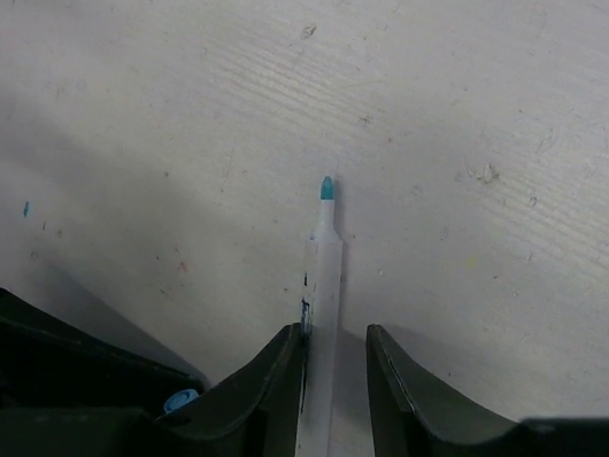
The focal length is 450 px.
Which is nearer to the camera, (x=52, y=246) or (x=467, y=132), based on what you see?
(x=467, y=132)

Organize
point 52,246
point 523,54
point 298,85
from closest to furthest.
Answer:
point 523,54 → point 298,85 → point 52,246

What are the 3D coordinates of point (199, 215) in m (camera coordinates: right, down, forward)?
(-0.038, -0.005, 0.167)

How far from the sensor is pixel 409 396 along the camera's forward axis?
84 mm

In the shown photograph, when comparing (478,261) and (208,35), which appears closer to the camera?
(478,261)

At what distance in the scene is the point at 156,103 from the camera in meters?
0.168

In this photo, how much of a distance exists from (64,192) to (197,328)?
7.5cm

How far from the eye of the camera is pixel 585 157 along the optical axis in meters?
0.128

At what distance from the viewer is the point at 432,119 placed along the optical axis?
14.0cm

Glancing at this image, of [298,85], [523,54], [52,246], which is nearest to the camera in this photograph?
[523,54]

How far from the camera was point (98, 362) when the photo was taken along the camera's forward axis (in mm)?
154

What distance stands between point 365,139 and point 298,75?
0.103ft

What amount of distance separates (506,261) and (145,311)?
5.24 inches

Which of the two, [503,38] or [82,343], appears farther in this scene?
[82,343]

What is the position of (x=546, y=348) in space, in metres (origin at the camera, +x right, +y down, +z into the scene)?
(0.077, 0.038, 0.136)

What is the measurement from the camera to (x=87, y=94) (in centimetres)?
17.6

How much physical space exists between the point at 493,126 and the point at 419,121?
0.022m

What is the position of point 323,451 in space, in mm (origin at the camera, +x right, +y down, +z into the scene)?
(7, 80, 158)

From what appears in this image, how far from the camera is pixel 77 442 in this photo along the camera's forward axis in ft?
0.119

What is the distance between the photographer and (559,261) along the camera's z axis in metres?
0.133

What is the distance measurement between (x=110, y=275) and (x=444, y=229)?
128 mm

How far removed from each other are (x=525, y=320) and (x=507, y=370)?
0.018 m

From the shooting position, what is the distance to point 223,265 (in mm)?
166
